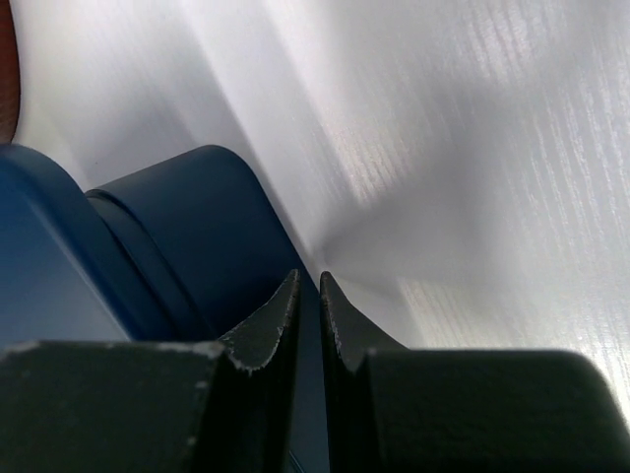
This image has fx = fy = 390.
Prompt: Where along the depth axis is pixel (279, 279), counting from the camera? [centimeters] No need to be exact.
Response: Approx. 14 cm.

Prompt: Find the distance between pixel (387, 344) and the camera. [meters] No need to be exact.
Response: Approx. 0.09 m.

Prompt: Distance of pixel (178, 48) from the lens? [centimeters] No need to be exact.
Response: Approx. 14 cm.

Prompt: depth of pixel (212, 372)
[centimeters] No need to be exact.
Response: Approx. 4 cm.

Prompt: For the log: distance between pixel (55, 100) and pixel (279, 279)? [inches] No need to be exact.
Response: Approx. 6 in.

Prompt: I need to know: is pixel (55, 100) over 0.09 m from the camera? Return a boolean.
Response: True

